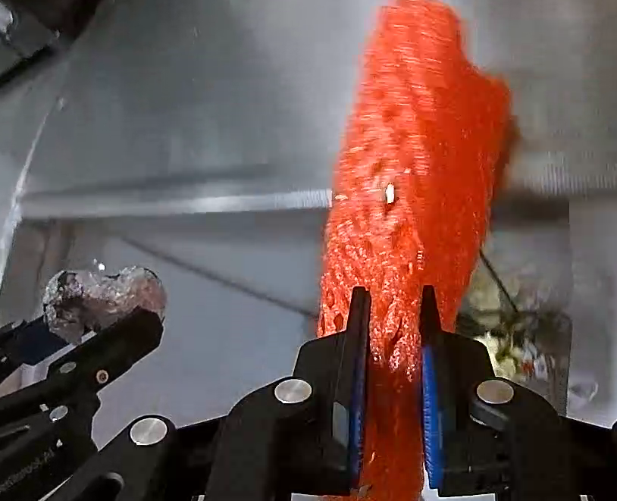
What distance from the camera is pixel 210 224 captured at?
24.8cm

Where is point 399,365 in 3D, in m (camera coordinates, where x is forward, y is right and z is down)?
(0.094, 0.018, 0.024)

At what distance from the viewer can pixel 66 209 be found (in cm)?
31.4

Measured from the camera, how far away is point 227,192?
228 mm

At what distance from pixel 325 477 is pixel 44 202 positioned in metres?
0.35

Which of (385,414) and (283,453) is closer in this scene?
(283,453)

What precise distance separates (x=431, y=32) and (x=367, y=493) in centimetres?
12.2

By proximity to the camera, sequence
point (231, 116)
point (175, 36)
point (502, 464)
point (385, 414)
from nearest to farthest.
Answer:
point (502, 464), point (385, 414), point (231, 116), point (175, 36)

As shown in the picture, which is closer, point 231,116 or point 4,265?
point 231,116

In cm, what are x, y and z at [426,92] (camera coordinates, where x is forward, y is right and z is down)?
(11.2, 3.0, -4.0)

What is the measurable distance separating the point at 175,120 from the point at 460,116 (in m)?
0.20

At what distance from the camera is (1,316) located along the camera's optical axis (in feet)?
1.15

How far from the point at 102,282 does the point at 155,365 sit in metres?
0.39

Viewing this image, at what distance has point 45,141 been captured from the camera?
1.242ft

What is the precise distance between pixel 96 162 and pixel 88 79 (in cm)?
11.9

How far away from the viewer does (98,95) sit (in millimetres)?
347

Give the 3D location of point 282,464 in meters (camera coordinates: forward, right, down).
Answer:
(0.068, -0.005, 0.034)

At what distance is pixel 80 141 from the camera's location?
13.20 inches

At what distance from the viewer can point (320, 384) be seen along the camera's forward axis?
0.09 meters

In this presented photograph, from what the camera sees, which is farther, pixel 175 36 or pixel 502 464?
pixel 175 36

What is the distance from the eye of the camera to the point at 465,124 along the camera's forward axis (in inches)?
4.57

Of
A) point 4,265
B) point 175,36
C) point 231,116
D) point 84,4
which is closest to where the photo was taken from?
point 231,116

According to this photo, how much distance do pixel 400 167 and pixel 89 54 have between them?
1.344 feet
